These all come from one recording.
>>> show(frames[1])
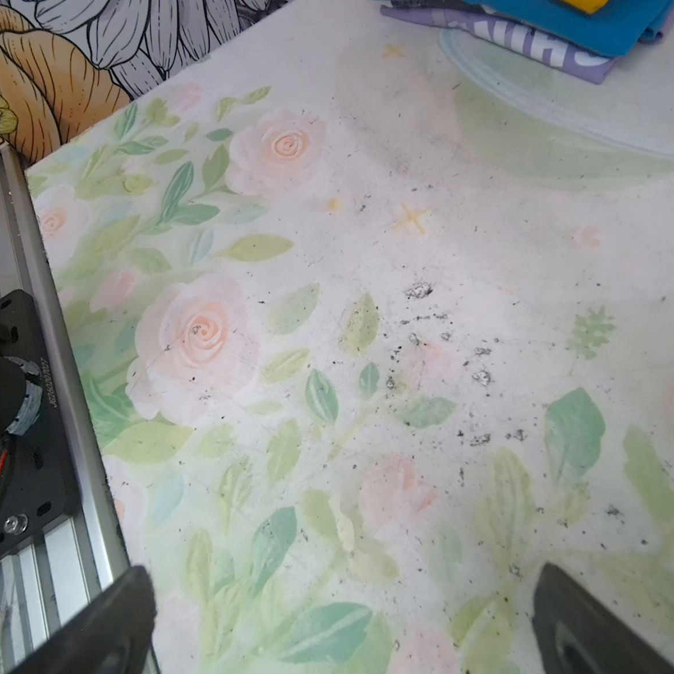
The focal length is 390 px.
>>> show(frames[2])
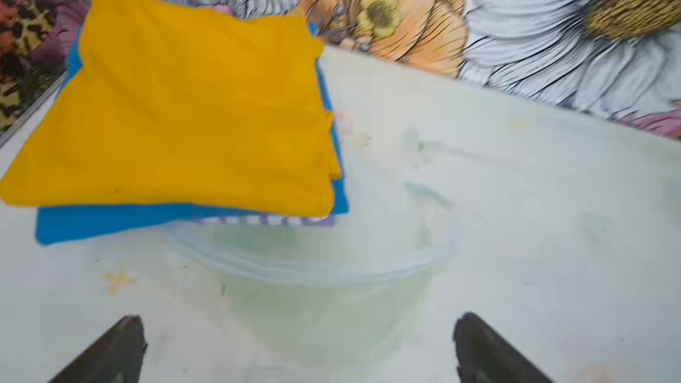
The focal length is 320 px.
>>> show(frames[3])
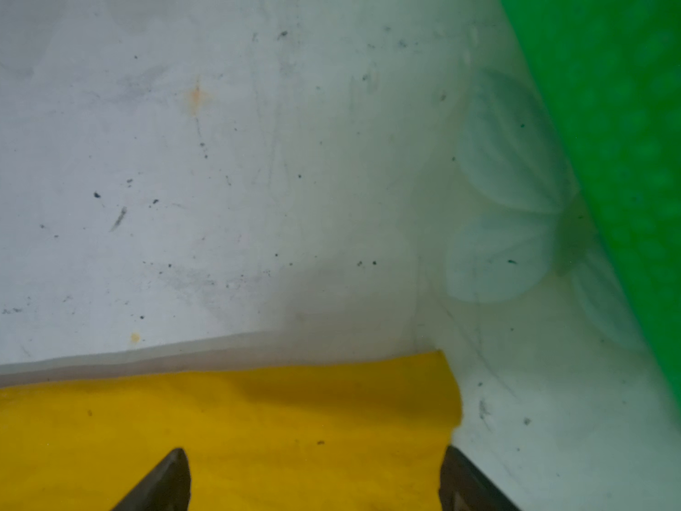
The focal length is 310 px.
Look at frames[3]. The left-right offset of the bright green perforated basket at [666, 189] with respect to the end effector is 9 cm to the right.
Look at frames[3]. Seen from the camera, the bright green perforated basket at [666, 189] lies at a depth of 8 cm.
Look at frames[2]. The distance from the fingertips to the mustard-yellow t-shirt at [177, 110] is 21 cm.
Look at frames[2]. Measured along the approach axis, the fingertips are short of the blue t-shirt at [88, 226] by 12 cm.
